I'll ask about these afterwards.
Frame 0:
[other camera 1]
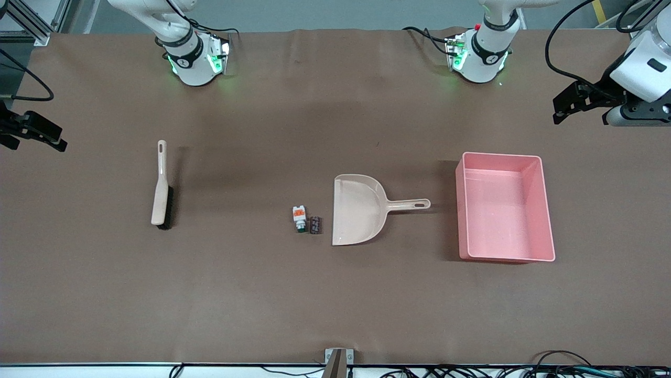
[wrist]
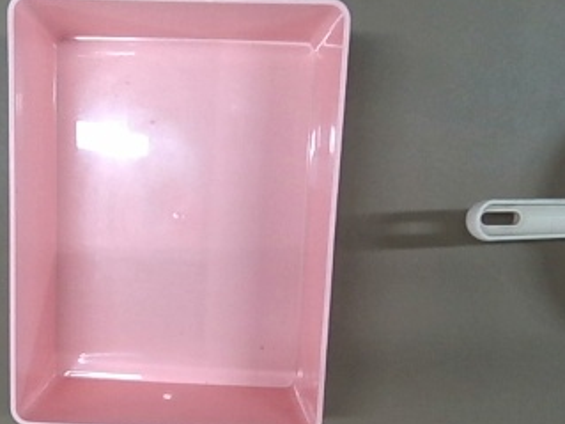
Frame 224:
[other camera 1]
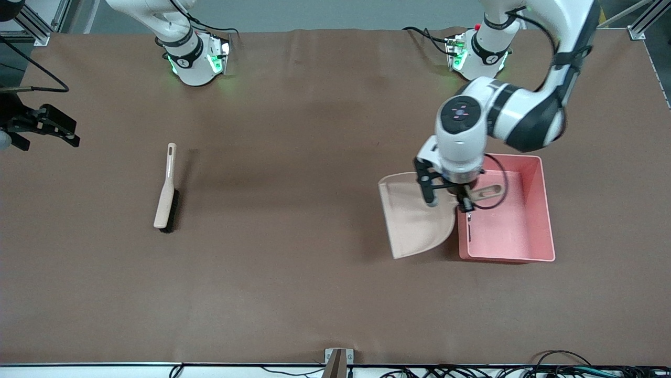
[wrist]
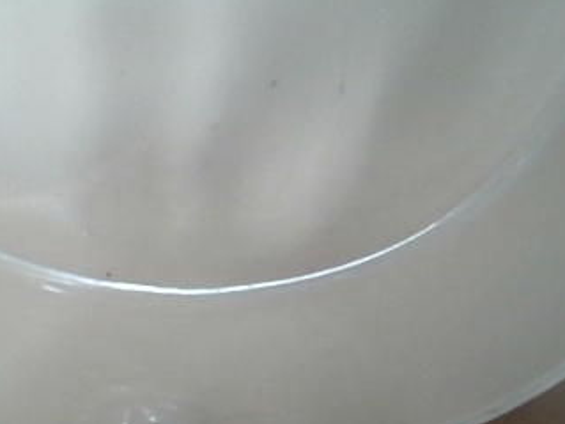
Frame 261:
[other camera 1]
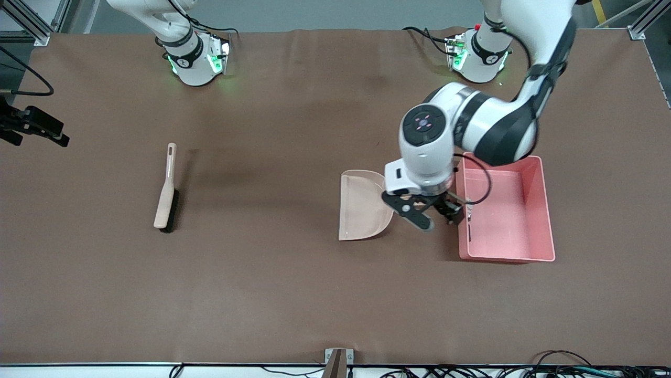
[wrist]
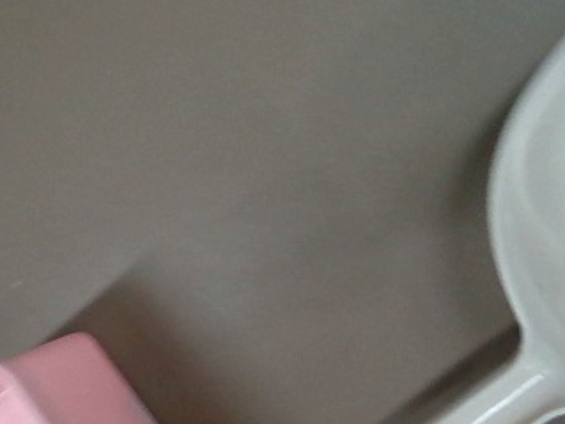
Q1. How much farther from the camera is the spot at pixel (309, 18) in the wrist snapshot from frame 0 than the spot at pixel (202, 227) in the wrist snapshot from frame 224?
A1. 36.2 cm.

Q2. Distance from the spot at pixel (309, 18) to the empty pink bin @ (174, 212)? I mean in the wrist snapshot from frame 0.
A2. 19.3 cm.

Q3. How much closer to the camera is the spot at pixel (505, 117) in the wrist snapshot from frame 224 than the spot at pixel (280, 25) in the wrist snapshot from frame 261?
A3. 21.5 cm.

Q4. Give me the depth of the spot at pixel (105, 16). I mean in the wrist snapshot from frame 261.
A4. 39.6 cm.

